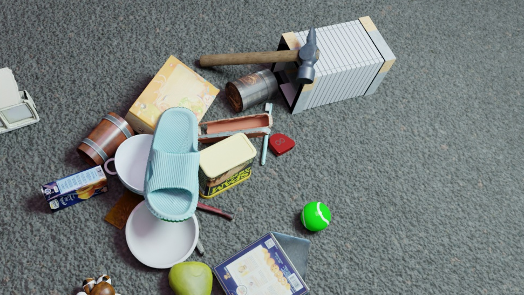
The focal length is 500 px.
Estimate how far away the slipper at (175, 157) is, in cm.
100.9
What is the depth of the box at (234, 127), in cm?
113.7
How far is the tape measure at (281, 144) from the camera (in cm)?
119.9
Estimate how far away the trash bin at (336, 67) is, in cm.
125.4
